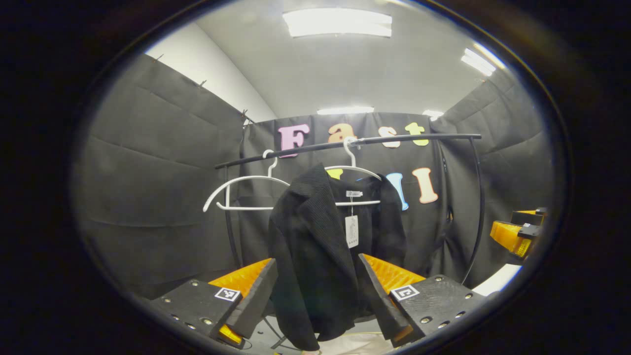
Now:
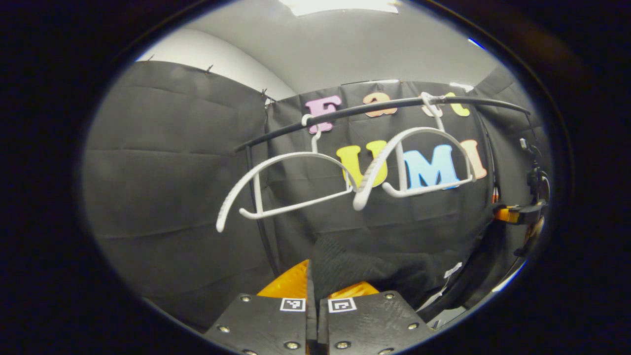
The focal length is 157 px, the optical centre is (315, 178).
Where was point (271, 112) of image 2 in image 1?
[247, 133]
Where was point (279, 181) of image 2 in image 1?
[247, 197]
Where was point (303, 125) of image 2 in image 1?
[264, 157]
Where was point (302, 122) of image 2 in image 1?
[263, 155]
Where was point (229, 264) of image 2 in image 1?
[198, 263]
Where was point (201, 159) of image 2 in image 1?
[184, 168]
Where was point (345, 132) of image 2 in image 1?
[309, 159]
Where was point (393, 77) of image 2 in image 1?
[367, 106]
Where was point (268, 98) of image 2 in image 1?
[247, 119]
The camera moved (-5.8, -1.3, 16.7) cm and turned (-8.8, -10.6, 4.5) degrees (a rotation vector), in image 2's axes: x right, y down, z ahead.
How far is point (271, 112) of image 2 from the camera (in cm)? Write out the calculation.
In image 1: (247, 133)
Lens distortion: too large to triangulate
Estimated depth: about 124.9 cm
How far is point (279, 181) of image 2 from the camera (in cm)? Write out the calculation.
In image 1: (247, 197)
Lens distortion: small
Without the rotation = (247, 197) rotated by (8.8, 10.6, -4.5) degrees = (280, 176)
Parallax in y = 176 - 181 = -5 px, too small to triangulate
Estimated depth: about 106.6 cm
